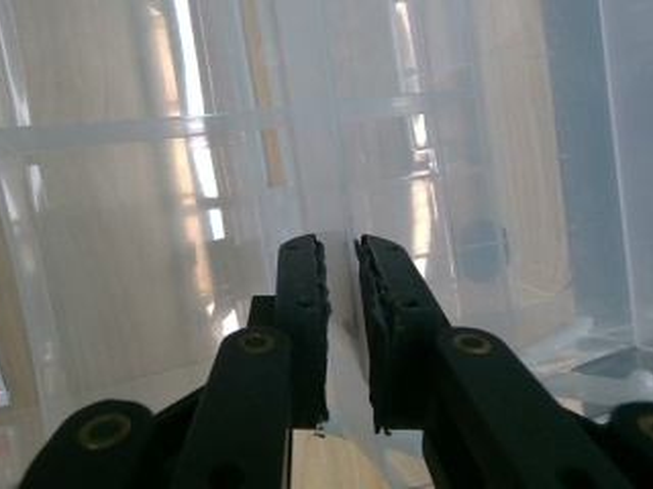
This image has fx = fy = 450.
What distance is the surface at (52, 186) from the camera at? Answer: 24.4 centimeters
What distance is the surface at (190, 310) from the camera at? Answer: 27.5 centimeters
What distance is the surface at (3, 125) from the camera at? Answer: 23.4 centimeters
What distance is the surface at (617, 420) from the camera at? Answer: 5.9 centimeters
What distance is the surface at (178, 267) from the camera at? Answer: 27.1 centimeters
What distance is the surface at (78, 369) from the camera at? Answer: 25.1 centimeters
How far does the surface at (96, 102) lie from the point of view of this shot? Answer: 25.1 centimeters
Please compute the straight-line distance between the surface at (52, 186) and the surface at (3, 125). Answer: 4.1 centimeters
